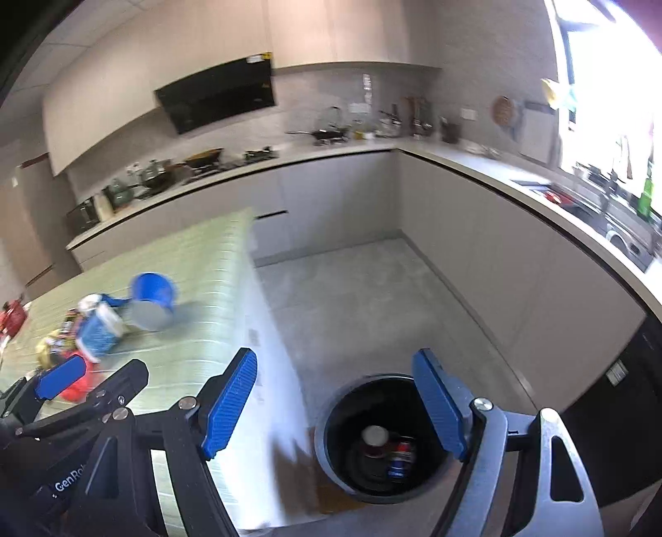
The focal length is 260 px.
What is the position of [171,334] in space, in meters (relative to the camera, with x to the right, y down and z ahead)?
(-0.224, 0.070, 0.297)

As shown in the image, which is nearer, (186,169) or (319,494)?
(319,494)

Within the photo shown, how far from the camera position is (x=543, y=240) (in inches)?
26.00

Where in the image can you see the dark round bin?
[355, 462]

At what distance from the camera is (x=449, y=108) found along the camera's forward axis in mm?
1488

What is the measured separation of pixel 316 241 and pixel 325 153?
2.192 ft

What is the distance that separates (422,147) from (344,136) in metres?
0.637

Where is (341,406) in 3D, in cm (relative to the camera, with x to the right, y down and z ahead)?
(1.5, 21.5, 41.0)

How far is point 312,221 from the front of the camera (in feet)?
5.835

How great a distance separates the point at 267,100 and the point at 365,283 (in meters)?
1.574

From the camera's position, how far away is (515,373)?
934 millimetres

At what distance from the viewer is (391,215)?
6.142 feet

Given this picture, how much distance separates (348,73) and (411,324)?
1978mm

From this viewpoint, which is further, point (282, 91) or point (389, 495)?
point (282, 91)

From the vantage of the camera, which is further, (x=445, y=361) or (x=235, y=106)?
(x=235, y=106)

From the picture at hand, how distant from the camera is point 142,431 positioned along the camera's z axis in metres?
0.055

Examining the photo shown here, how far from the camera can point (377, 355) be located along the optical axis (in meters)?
1.206

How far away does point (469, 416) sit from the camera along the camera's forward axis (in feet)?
0.209
